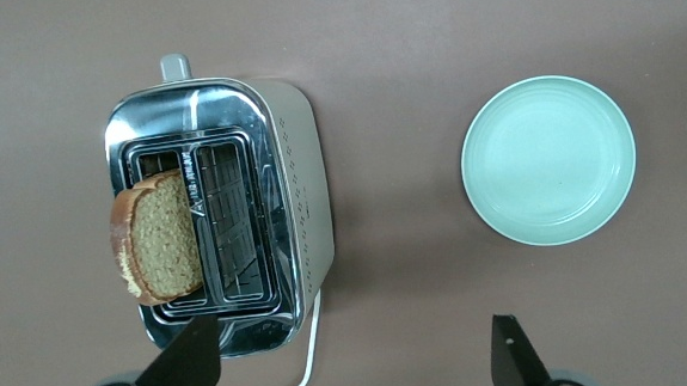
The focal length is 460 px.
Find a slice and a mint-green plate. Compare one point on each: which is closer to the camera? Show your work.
Slice: at (155, 249), depth ≈ 37.8 cm
Mint-green plate: at (547, 153), depth ≈ 54.9 cm
Compare the depths: 37.8 < 54.9
Closer: slice
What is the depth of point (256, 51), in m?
0.557
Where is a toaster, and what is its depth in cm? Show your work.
Location: (240, 139)
Edge pixels: (199, 79), (252, 353)
Span in the image = √((252 − 199)² + (353 − 79)²) = 279 px
Physical span ≈ 24.5 cm
Depth = focal length × physical span ÷ span in the image = 460 × 24.5 ÷ 279 = 40.4 cm
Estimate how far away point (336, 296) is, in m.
0.592
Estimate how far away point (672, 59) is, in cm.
53.2
